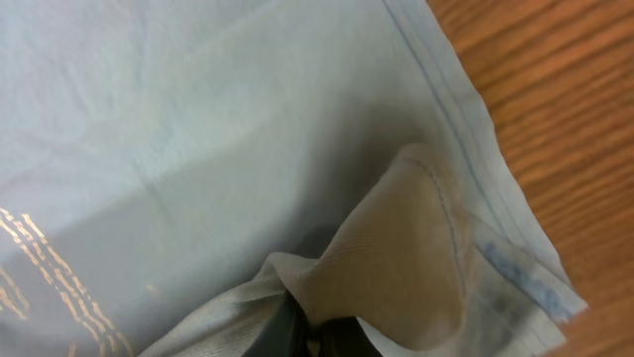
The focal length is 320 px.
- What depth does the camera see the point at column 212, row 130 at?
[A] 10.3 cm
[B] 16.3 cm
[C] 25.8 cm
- [B] 16.3 cm
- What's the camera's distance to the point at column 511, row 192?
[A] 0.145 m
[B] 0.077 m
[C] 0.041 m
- [A] 0.145 m
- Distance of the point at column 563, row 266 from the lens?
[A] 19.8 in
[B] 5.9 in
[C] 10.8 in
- [B] 5.9 in
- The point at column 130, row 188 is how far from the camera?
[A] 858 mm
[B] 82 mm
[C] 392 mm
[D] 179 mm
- [D] 179 mm
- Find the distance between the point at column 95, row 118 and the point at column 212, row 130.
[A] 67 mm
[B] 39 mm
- [A] 67 mm
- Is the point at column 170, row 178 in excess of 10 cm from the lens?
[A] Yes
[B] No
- [A] Yes
